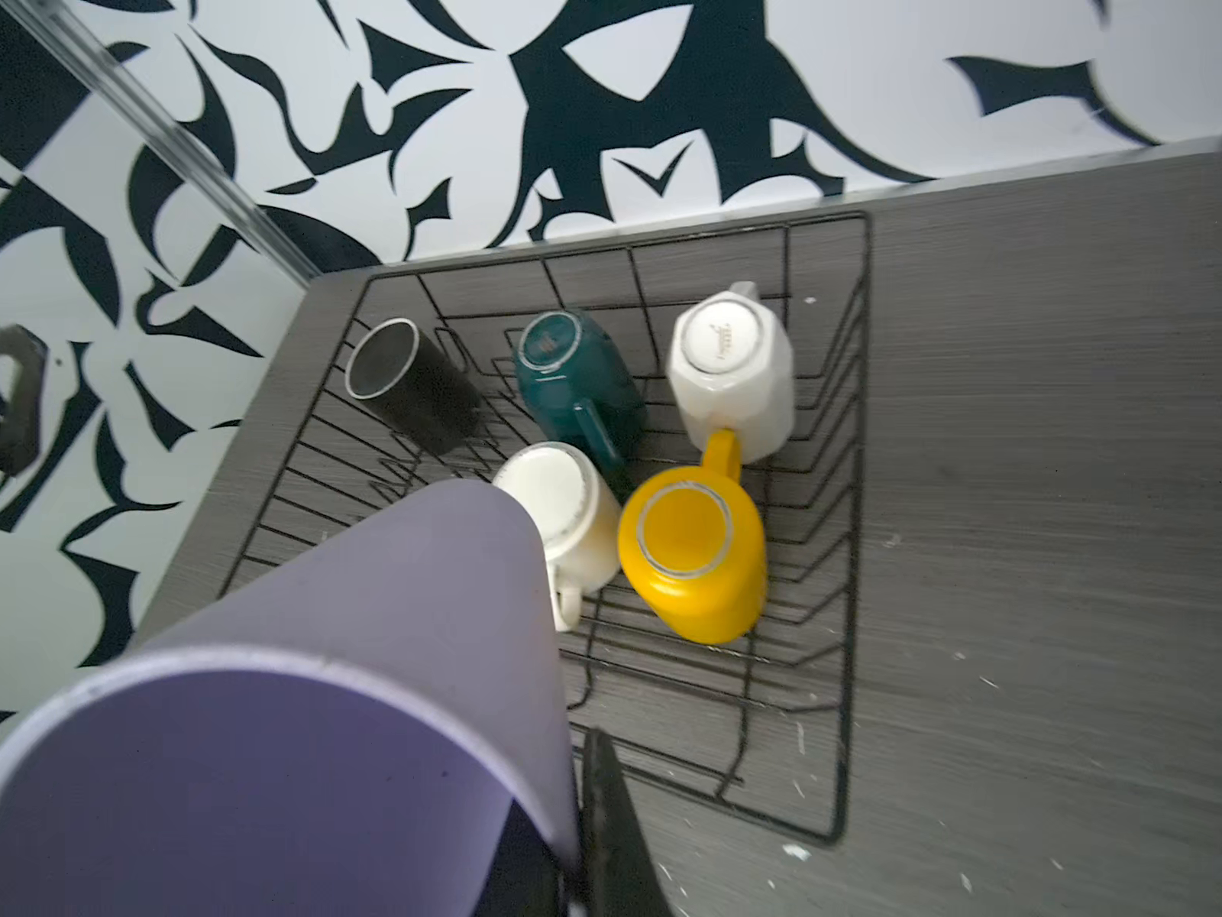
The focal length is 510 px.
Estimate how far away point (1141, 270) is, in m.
0.366
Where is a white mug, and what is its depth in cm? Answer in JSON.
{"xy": [549, 475], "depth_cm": 34.8}
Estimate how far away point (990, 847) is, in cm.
27.2
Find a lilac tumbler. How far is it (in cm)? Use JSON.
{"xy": [259, 816], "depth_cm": 10.7}
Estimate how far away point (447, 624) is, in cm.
8.3
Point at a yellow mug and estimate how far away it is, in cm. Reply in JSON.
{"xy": [691, 533], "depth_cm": 27.7}
